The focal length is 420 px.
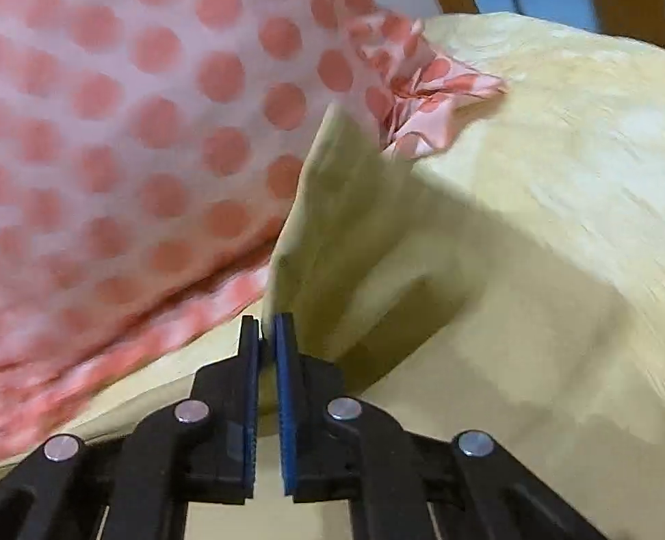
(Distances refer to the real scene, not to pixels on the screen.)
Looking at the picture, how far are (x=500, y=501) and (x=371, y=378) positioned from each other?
84 mm

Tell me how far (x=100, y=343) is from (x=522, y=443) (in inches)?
8.52

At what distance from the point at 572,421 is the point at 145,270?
19.1 cm

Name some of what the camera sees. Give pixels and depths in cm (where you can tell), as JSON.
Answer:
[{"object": "pants", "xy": [315, 213]}, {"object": "yellow bedsheet", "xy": [609, 220], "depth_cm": 12.9}]

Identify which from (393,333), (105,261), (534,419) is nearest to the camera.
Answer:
(534,419)

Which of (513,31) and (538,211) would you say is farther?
(513,31)

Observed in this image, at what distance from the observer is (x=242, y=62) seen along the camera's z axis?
0.565 feet

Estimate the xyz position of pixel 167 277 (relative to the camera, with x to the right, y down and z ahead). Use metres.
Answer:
(-0.081, 0.005, 0.198)

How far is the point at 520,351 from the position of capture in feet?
0.410

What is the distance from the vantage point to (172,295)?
20.7 centimetres

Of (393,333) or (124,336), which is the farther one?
(124,336)

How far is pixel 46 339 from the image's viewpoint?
20.6 cm

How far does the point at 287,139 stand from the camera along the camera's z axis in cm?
18.7

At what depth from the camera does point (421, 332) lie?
0.143 metres

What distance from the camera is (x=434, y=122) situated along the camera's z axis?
0.660 feet

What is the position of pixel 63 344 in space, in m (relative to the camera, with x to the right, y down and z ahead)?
(-0.156, 0.049, 0.210)

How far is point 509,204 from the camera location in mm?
157

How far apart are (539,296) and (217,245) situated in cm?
14.2
